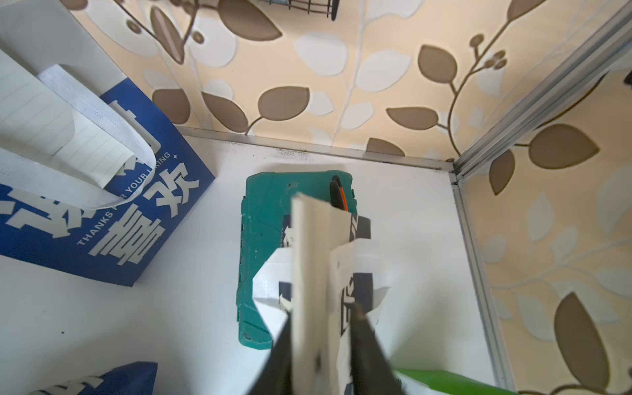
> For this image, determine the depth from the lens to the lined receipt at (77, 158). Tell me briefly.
Approximately 9.1 inches.
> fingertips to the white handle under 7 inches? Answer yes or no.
No
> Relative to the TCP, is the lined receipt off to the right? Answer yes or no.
No
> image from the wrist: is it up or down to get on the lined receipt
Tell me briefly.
Up, toward the lined receipt.
